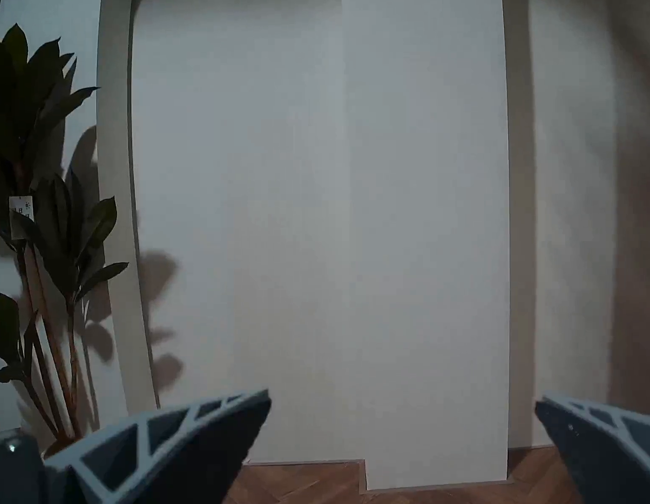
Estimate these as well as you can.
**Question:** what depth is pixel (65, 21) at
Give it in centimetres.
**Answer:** 134.4 cm.

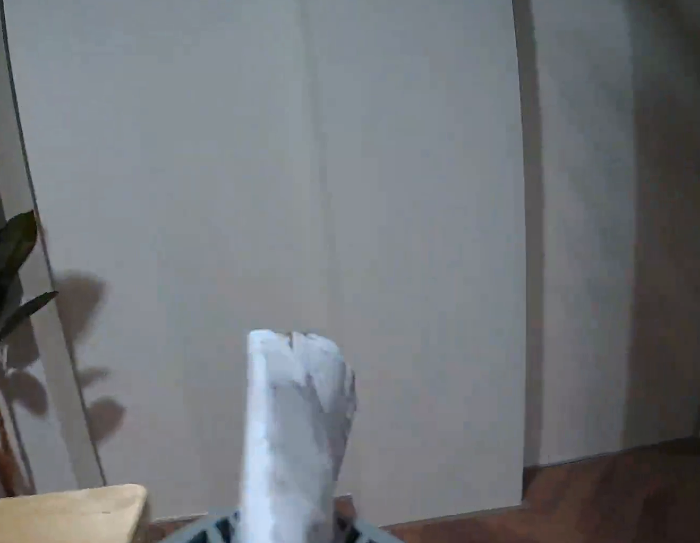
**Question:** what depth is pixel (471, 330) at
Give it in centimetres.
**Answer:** 139.5 cm.

